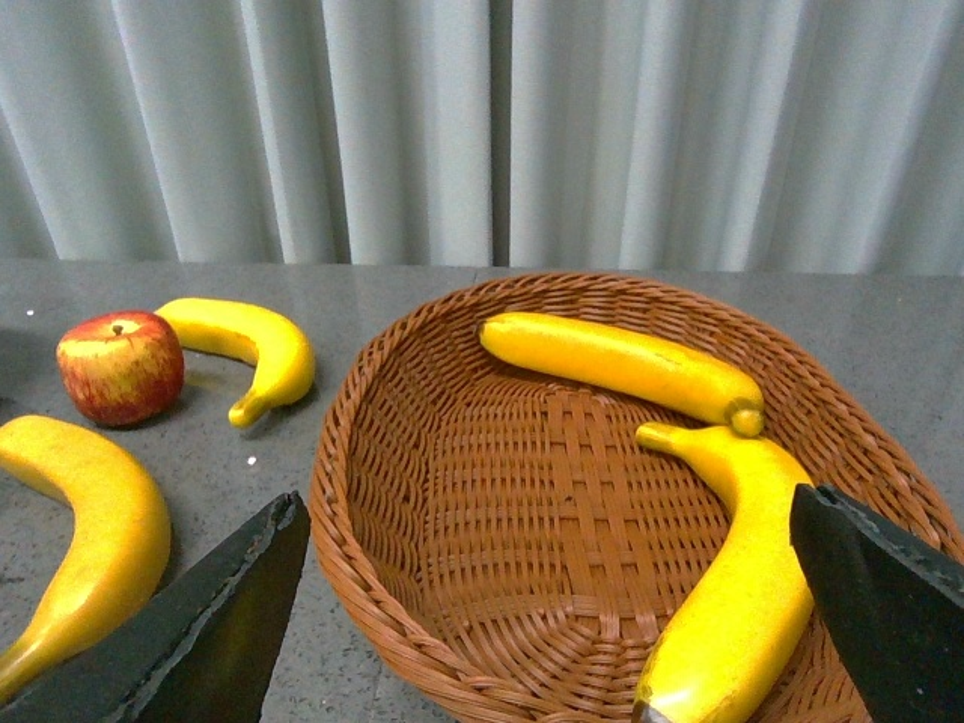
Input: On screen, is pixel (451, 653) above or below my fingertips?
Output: below
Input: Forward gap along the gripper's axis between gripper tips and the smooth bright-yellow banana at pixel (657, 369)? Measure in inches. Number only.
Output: 9.4
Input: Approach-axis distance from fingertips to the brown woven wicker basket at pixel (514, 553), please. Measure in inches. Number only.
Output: 5.0
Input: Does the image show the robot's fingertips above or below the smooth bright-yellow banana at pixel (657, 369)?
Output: below
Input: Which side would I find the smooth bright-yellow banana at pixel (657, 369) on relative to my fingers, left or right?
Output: right
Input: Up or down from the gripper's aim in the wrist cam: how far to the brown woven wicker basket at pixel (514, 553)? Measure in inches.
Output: 5.9 down
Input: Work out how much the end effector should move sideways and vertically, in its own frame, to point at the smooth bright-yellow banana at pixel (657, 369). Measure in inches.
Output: 3.8 right, 4.5 down
